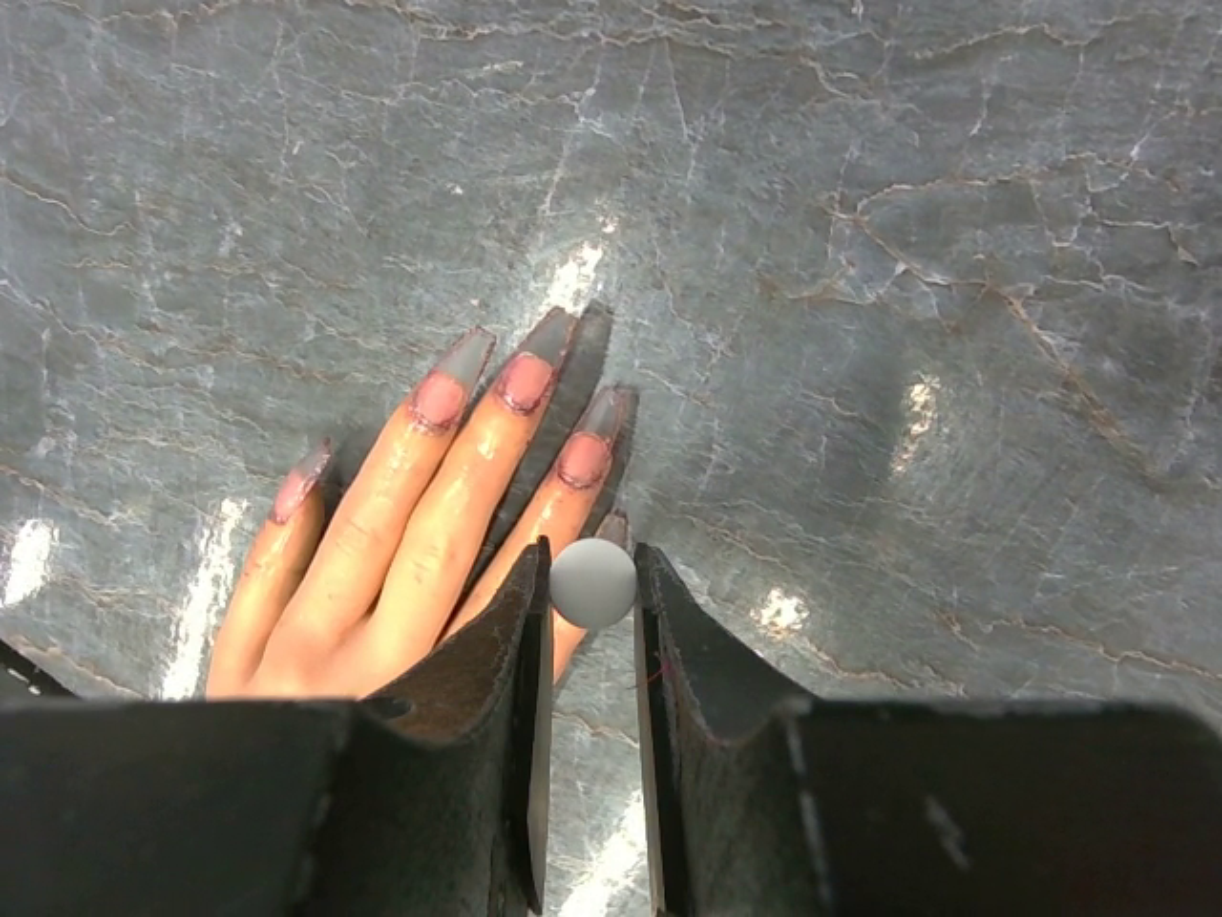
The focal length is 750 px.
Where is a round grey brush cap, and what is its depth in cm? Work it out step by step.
Pixel: (592, 572)
Endpoints: (593, 539), (593, 627)
Span in pixels = 627 - 539 = 88 px
Physical span ≈ 1.6 cm
Depth = focal length * physical span / span in pixels = 750 * 1.6 / 88 = 13.6 cm
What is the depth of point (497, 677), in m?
0.086
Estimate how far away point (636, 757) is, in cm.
19.9
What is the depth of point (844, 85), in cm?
14.6
